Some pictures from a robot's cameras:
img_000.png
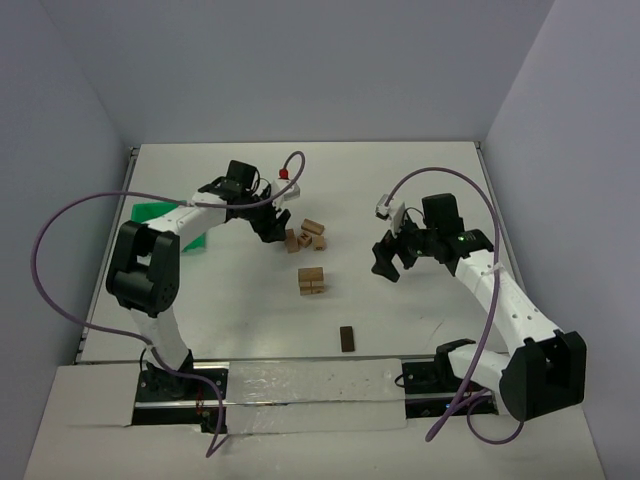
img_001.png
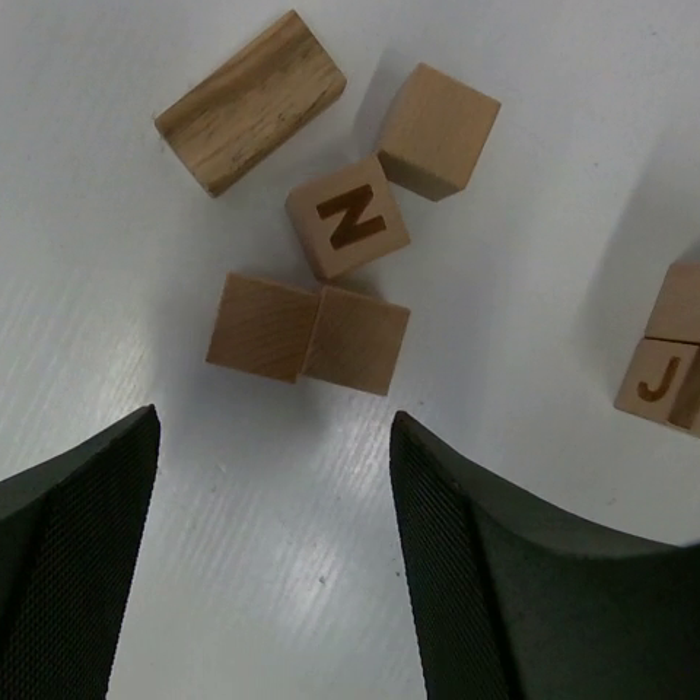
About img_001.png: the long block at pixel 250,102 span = 0.060 m
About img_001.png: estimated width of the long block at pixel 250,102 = 0.031 m
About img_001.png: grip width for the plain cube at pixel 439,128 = 0.032 m
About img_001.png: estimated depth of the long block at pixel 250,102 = 0.187 m
